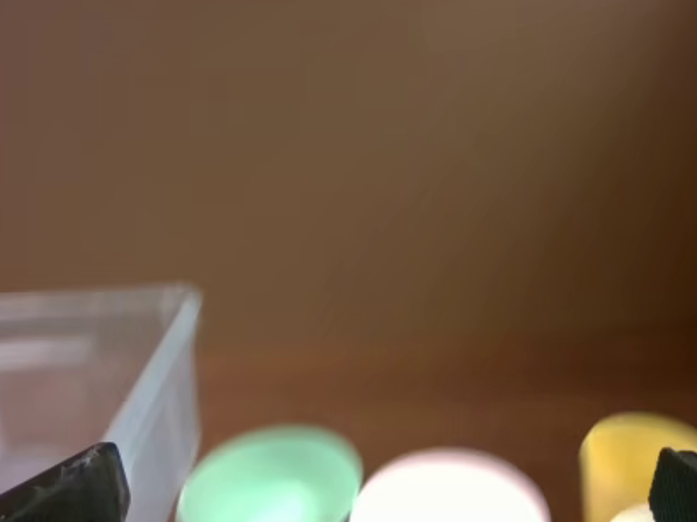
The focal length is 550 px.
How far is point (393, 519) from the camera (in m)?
0.375
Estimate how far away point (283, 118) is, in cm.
56.1
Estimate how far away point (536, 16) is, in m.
0.548
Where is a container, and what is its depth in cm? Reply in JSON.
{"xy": [269, 492], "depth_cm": 41.9}
